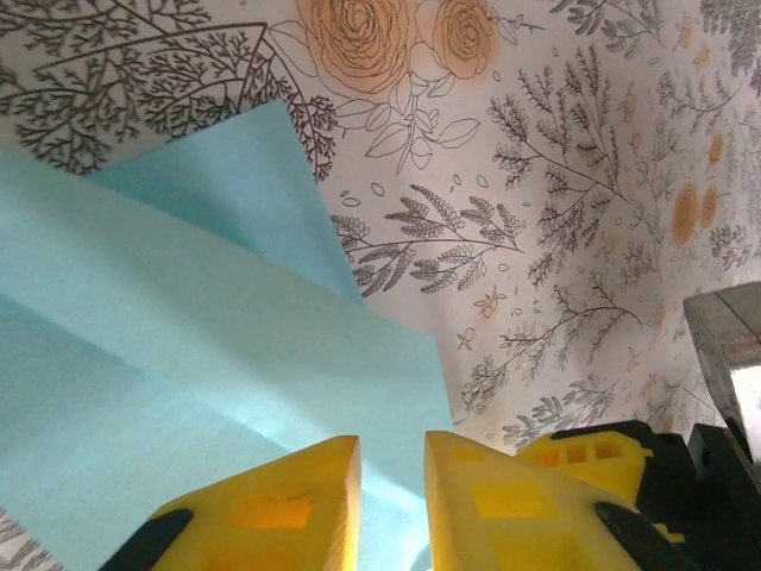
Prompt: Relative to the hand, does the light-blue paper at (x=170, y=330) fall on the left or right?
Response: Left

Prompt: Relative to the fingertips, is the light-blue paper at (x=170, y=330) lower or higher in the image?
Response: Higher

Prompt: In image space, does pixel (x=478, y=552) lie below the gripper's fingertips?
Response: Yes

